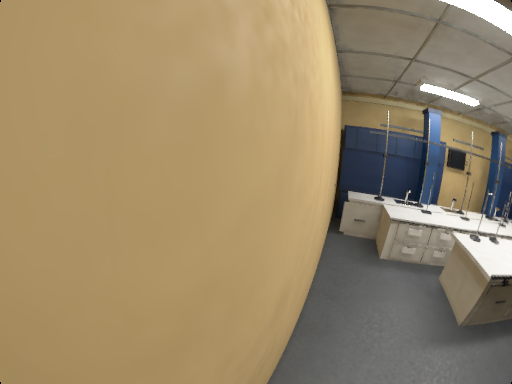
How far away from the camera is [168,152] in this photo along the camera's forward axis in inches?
5.59

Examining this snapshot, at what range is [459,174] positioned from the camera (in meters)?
3.445

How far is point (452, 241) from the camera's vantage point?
7.236 ft

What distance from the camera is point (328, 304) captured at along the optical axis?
2118mm

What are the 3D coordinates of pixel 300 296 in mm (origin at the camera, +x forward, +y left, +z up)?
(1401, -368, -865)

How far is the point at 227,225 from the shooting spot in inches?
9.51

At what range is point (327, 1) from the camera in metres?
1.183

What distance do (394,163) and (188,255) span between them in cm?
539.3

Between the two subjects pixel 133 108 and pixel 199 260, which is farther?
pixel 199 260

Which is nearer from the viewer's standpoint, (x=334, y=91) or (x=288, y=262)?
(x=288, y=262)

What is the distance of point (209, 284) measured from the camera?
0.219 meters

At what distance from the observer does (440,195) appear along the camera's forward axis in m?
3.905

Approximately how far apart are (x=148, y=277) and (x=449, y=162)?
21.910 feet

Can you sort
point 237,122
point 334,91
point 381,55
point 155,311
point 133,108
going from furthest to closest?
1. point 381,55
2. point 334,91
3. point 237,122
4. point 155,311
5. point 133,108

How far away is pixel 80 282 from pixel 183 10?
0.753 ft

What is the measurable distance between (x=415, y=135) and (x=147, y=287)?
5671mm

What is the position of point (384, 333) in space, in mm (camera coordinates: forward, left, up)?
(1478, -1530, -1684)

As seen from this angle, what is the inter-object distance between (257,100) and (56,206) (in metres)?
0.270

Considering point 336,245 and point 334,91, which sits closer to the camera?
point 334,91

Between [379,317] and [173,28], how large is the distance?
9.549 ft

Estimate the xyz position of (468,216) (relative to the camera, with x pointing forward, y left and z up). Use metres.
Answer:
(2.510, -5.063, -0.584)

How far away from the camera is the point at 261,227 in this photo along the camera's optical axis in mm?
350

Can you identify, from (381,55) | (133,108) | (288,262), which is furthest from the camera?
(381,55)
